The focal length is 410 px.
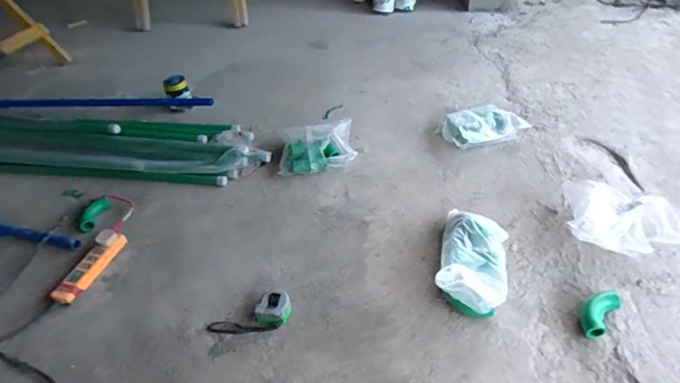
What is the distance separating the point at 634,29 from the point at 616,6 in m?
0.275

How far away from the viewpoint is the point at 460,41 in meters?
1.666

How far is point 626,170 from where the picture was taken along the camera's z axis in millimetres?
1062

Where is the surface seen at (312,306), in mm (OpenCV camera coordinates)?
(-57, 239, 840)

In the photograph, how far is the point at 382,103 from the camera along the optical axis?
1386mm

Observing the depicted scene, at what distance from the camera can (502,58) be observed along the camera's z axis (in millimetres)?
1535

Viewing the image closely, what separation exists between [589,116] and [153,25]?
6.781 ft

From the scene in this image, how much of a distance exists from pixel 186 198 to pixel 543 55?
54.66 inches

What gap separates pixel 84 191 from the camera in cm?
120.8

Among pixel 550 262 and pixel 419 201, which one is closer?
pixel 550 262

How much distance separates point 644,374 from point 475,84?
39.67 inches

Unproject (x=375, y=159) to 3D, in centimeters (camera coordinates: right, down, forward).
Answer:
(10.2, -9.3, 117.6)

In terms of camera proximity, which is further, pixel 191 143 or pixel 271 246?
pixel 191 143

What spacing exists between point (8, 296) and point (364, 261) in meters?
0.823

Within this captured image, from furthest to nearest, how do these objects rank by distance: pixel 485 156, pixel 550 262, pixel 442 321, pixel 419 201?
pixel 485 156 > pixel 419 201 > pixel 550 262 > pixel 442 321

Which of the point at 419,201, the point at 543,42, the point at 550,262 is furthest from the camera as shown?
the point at 543,42

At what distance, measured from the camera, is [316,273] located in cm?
89.9

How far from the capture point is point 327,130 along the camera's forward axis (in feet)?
3.803

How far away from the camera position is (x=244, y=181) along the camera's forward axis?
1.172 m

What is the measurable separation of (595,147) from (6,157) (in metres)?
1.746

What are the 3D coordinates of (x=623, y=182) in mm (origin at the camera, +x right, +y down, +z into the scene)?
(720, -23, 1030)

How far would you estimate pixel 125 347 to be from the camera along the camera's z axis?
2.620 feet

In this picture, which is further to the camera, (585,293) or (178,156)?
(178,156)
